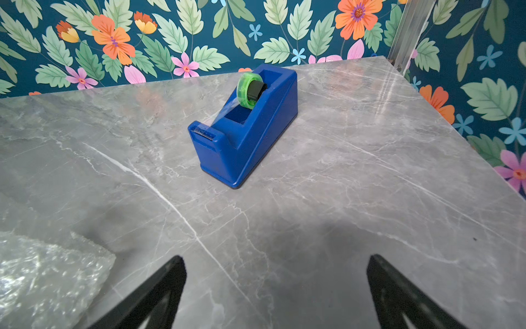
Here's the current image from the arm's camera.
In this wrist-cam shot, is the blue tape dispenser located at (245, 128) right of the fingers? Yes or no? no
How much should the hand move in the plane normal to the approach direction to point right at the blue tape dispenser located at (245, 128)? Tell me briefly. It's 2.9 centimeters left and 2.8 centimeters up.
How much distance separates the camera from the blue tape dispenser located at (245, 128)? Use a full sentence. Relative to the camera, the blue tape dispenser located at (245, 128) sits at a depth of 20.0 centimeters.
